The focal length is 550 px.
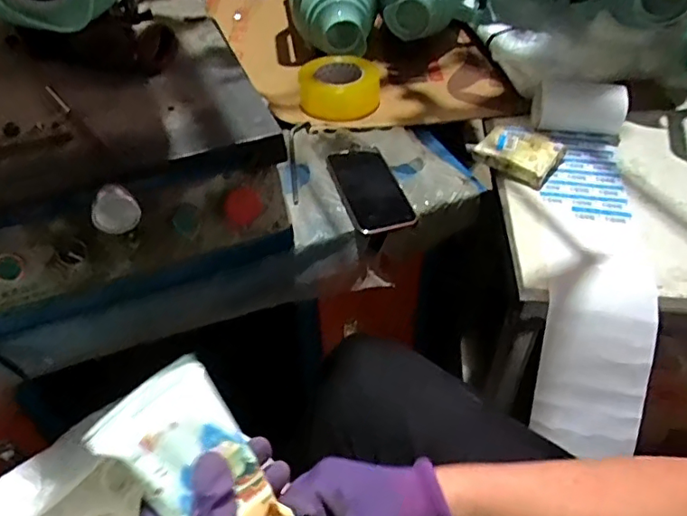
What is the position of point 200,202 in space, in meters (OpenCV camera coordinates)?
(-0.159, -0.062, 0.610)

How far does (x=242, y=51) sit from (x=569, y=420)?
836mm

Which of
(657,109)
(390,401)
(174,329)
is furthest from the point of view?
(657,109)

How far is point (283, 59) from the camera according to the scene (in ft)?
3.41

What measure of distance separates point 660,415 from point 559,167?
1.547 feet

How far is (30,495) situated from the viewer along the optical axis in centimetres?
57.7

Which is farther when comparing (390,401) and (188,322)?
(188,322)

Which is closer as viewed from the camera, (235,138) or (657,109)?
(235,138)

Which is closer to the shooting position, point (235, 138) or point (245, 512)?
point (245, 512)

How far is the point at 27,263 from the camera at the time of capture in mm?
561

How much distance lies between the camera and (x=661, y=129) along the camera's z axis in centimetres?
80.5

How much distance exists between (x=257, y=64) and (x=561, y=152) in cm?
56.9

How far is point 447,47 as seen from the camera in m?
1.00

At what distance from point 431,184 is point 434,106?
0.20 m

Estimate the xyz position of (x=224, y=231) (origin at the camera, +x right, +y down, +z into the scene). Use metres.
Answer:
(-0.136, -0.030, 0.629)

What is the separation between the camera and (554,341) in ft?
1.94

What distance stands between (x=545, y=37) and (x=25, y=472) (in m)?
0.90

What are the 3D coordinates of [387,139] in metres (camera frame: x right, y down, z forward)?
(0.063, -0.170, 0.796)

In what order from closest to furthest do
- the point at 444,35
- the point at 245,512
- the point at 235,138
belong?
the point at 245,512
the point at 235,138
the point at 444,35

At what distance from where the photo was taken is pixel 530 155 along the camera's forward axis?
726mm

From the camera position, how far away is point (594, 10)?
0.89 meters

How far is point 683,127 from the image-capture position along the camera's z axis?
0.80 metres

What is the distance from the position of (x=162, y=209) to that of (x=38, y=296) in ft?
0.50
